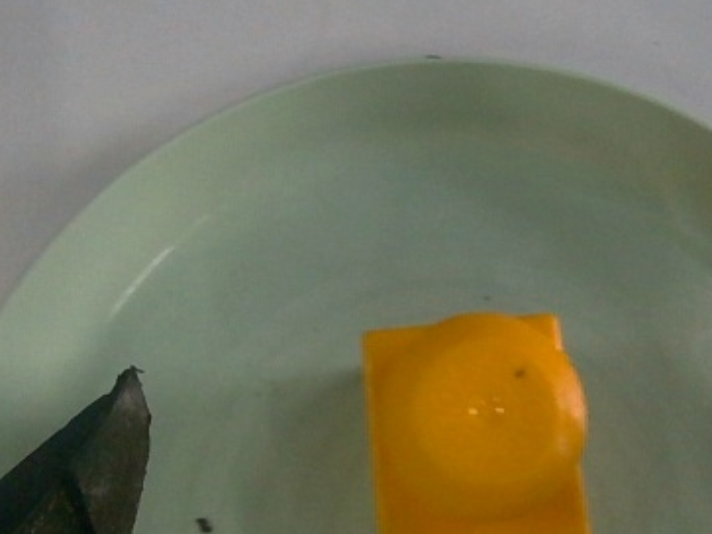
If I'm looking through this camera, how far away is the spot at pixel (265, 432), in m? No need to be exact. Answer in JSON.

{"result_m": 0.15}

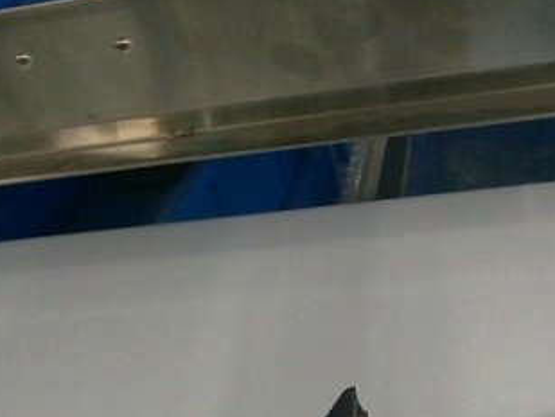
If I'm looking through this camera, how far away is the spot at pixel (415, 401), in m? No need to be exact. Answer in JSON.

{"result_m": 0.36}

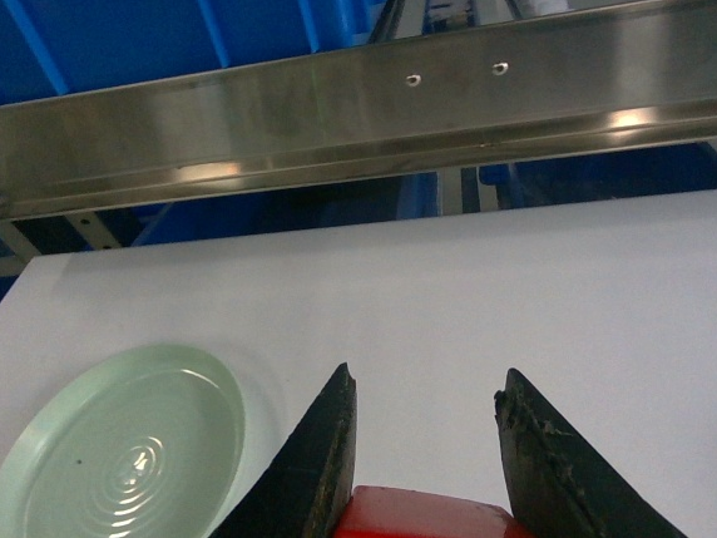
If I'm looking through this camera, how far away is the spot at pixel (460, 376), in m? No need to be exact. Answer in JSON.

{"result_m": 0.36}

